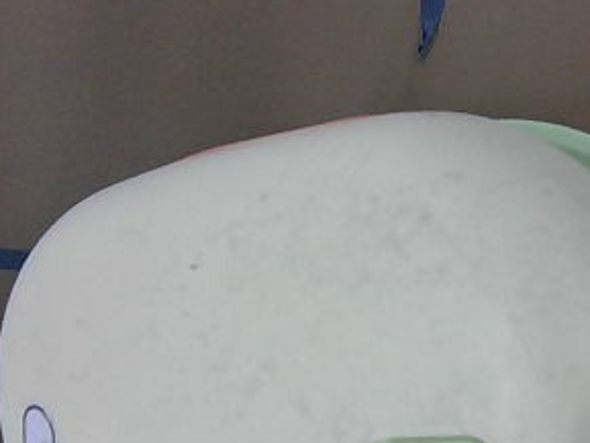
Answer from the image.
| distance camera to the point at (521, 274) | 7.1 in |
| closer: the point at (274, 219) or the point at (484, 231) | The point at (484, 231) |
| farther target (the point at (143, 31), the point at (542, 268)) | The point at (143, 31) |
| the point at (58, 60) vs the point at (574, 184) nearer camera | The point at (574, 184) |
